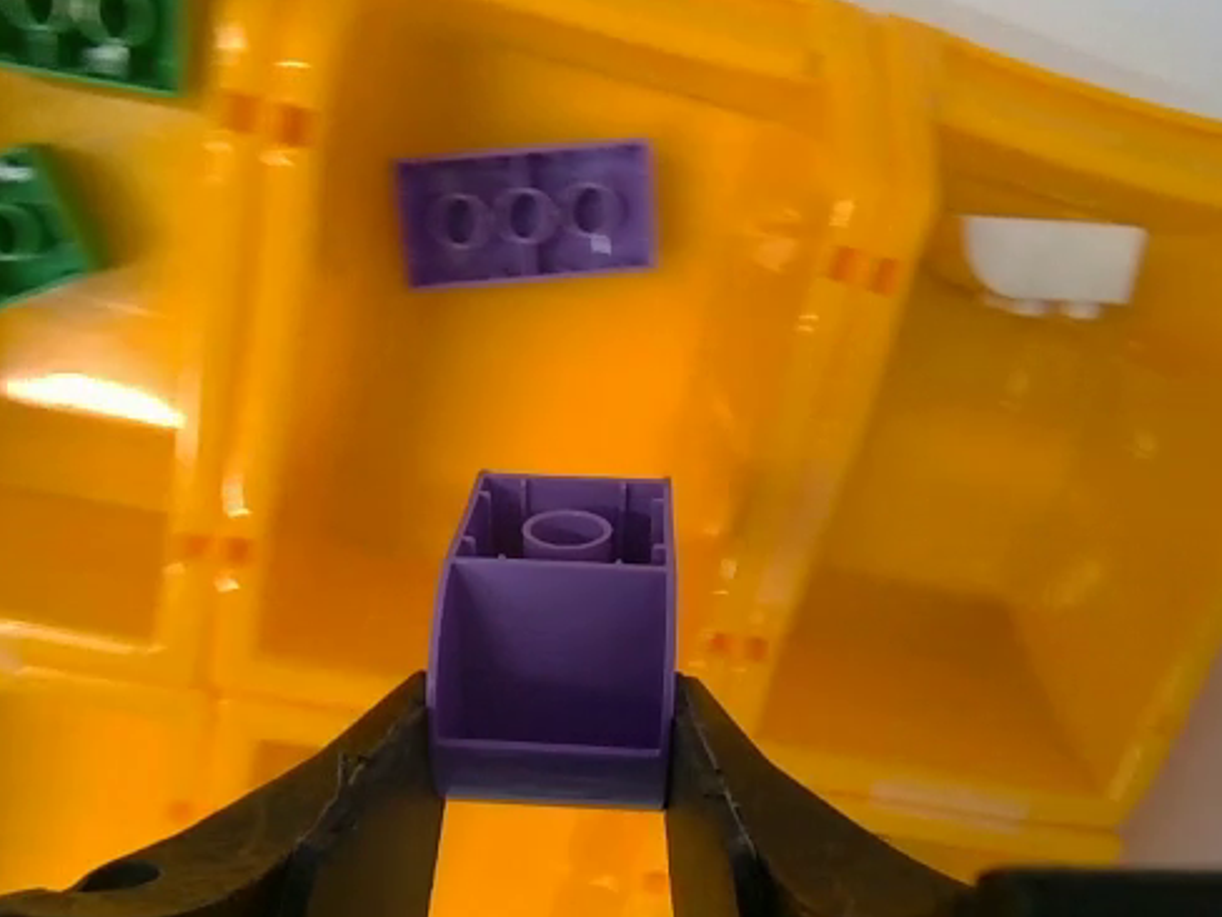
Q: where is the purple brick seen at 527,214 relative to the small green lego seen at 13,239 in camera left/right, up/down, forward/back terms? (in mm) A rough figure will do. Count right and down and forward as positive.
A: [+125, -8, +7]
Q: The purple brick seen at 527,214 wider than 19 mm? (yes/no)
A: Yes.
